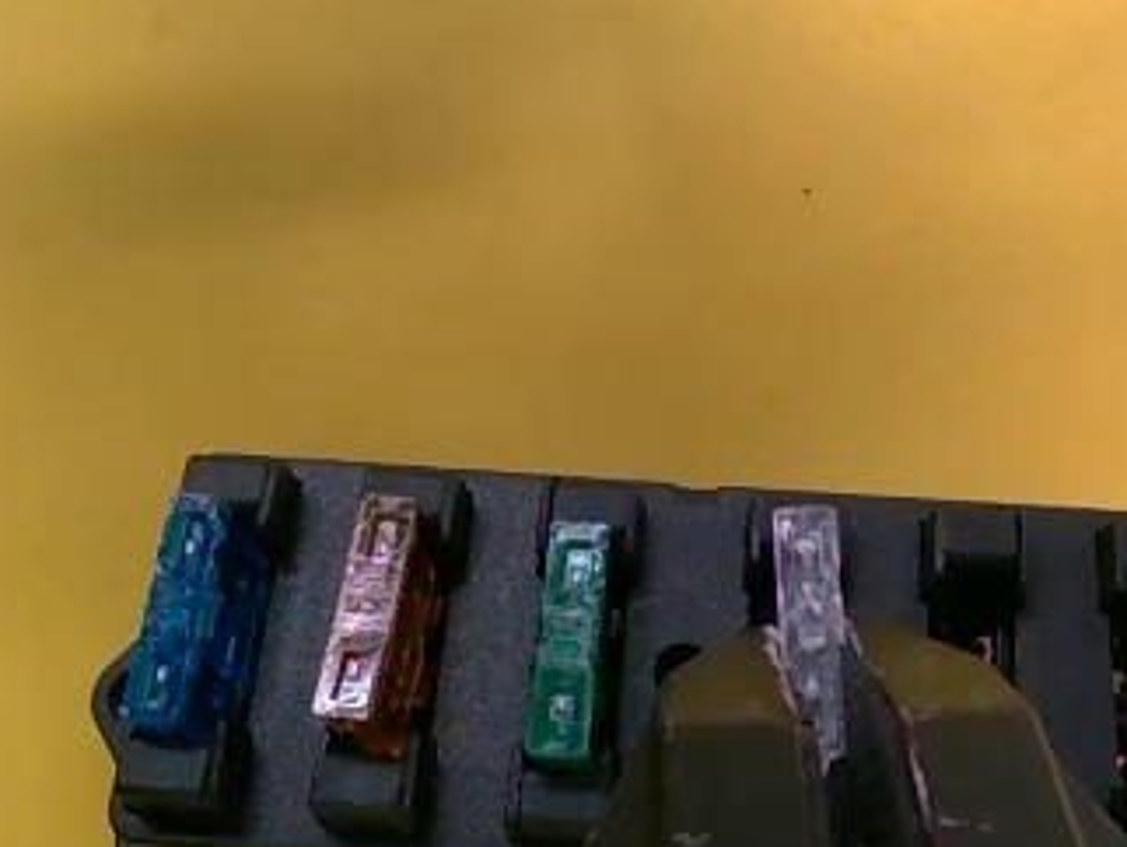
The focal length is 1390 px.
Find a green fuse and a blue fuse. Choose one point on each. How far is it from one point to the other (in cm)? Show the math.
Green fuse: pixel (575, 572), depth: about 11.9 cm
Blue fuse: pixel (204, 603), depth: about 11.9 cm
Offset in the image plane: about 3.2 cm
Depth offset = 11.9 - 11.9 = 0.0 cm
Distance = sqrt(offset in the image plane^2 + depth offset^2) = sqrt(3.2^2 + 0.0^2) = 3.2 cm
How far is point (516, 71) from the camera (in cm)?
17.2
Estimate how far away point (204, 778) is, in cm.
11.4
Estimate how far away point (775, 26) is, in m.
0.175
